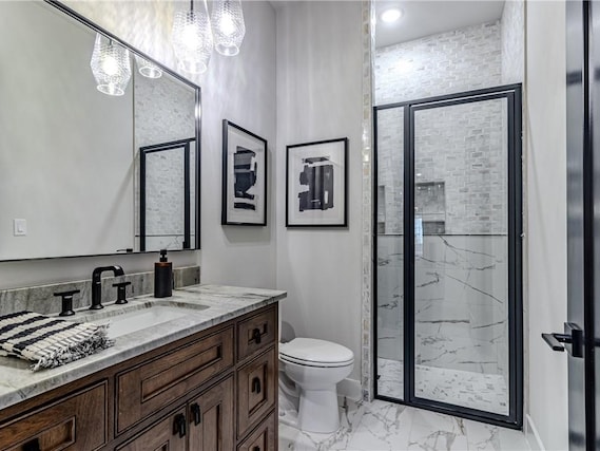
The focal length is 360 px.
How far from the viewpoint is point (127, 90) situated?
150cm

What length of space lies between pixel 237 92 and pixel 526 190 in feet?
5.97

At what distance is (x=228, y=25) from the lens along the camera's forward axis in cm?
176

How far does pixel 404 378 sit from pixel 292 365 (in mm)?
861

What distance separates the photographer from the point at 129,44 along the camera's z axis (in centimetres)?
150

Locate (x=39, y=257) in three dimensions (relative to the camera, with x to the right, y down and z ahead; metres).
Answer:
(-0.88, 0.11, 1.16)

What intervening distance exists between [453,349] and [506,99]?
163cm

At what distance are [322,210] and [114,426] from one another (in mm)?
1955

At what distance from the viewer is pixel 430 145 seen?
245 cm

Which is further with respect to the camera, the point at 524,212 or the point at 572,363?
the point at 524,212

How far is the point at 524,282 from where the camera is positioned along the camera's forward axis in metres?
2.10

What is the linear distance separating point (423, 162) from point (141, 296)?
193 cm

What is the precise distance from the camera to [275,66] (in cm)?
273

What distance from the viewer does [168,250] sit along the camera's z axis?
5.59ft

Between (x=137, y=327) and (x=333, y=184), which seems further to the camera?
(x=333, y=184)

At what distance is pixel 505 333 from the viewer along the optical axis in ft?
7.38

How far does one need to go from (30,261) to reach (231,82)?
154cm

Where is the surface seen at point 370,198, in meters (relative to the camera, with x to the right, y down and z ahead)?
(0.48, -0.19, 2.44)

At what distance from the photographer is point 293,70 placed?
8.88 ft

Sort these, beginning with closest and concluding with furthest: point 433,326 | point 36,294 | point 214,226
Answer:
1. point 36,294
2. point 214,226
3. point 433,326

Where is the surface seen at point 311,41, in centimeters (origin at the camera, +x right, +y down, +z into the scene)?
(8, -136, 265)

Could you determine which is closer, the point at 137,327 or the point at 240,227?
the point at 137,327

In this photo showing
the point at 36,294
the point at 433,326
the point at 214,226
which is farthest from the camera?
the point at 433,326
